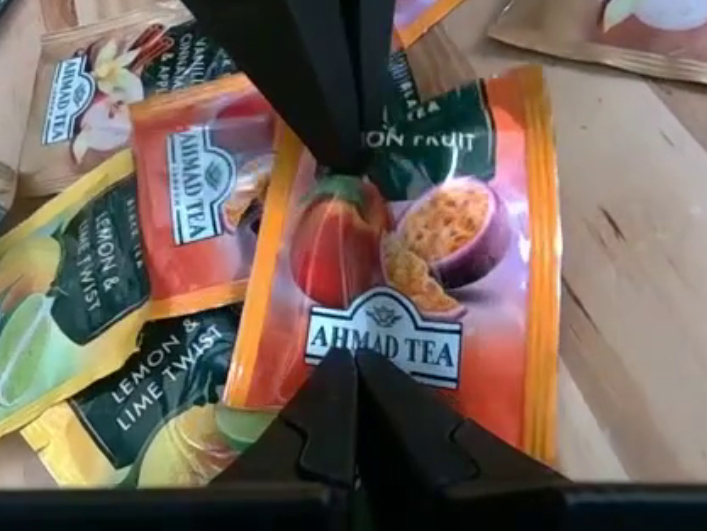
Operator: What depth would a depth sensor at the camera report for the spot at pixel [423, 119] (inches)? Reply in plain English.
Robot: I'd say 4.6 in.
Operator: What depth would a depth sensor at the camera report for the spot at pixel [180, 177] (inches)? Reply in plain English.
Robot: I'd say 5.4 in.
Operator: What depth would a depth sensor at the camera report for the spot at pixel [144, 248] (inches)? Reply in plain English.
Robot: I'd say 5.1 in.
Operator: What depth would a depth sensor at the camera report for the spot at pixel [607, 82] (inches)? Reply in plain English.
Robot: I'd say 4.9 in.
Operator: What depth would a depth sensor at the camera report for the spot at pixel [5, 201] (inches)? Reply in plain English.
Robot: I'd say 6.1 in.
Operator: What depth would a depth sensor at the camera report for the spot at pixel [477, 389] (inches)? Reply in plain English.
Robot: I'd say 3.9 in.
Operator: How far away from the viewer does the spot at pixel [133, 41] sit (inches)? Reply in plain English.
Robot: Roughly 6.6 in from the viewpoint.
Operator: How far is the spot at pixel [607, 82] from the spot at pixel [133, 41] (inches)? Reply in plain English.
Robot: Roughly 5.4 in.
